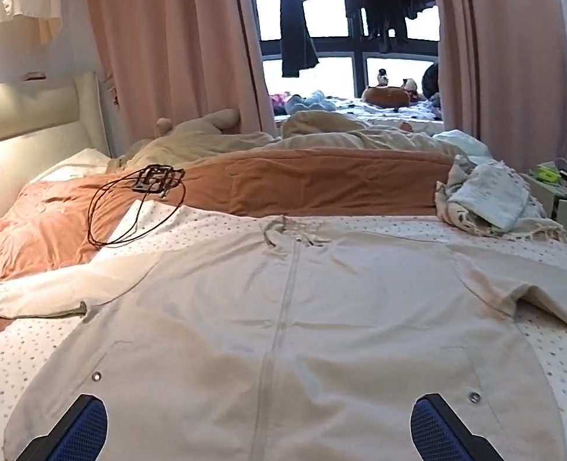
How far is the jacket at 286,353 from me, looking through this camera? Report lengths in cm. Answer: 40.6 cm.
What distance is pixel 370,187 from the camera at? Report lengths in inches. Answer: 40.9 in.
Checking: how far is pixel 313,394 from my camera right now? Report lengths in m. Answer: 0.343 m.
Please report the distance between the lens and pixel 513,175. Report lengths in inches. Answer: 39.2 in.
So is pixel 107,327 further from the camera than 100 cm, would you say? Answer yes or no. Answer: No.
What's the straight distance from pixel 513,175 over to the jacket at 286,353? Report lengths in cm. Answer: 100.6 cm.
